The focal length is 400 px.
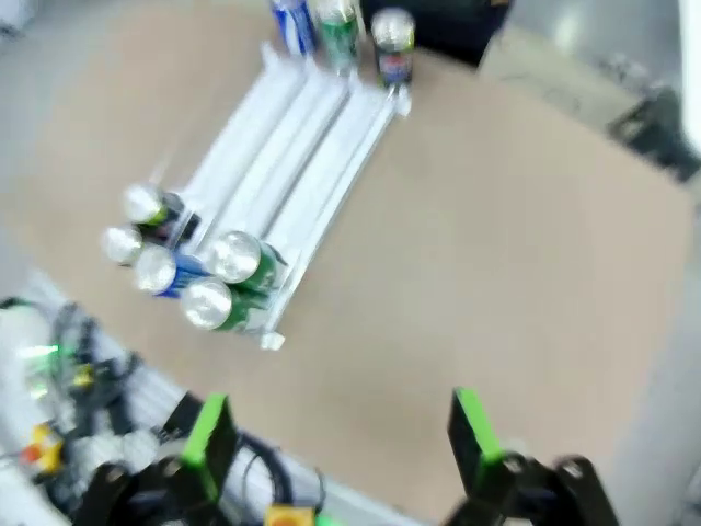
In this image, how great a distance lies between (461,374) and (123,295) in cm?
48.9

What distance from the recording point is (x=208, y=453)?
0.335 feet

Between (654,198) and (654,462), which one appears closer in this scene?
(654,198)

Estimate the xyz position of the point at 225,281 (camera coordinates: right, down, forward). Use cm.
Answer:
(-11.9, 0.7, 36.5)

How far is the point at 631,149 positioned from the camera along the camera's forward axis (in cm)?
109.9

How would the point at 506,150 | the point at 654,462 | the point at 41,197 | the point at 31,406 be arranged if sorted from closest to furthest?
the point at 506,150, the point at 41,197, the point at 31,406, the point at 654,462

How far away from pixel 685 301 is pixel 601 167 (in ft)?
4.285

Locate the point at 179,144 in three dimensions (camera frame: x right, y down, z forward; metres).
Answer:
(-0.268, -0.200, 0.557)

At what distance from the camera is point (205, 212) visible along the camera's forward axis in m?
0.522

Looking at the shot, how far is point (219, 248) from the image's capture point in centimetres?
36.7

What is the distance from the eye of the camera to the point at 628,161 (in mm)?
475

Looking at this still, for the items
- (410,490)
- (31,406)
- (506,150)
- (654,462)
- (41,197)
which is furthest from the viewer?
(654,462)

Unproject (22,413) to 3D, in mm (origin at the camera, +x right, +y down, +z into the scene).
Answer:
(-806, 344, 688)

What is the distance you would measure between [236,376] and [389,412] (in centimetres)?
20.1

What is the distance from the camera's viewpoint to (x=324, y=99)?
53.4 centimetres

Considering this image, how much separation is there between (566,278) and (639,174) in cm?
21.5

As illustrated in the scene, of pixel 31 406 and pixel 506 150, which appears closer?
pixel 506 150

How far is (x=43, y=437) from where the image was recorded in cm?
61.4

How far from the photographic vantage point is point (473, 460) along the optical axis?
0.333ft

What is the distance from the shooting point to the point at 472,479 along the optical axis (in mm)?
98

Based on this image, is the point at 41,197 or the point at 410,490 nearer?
the point at 410,490

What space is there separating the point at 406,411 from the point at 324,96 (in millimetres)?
440

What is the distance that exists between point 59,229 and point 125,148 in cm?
18.9
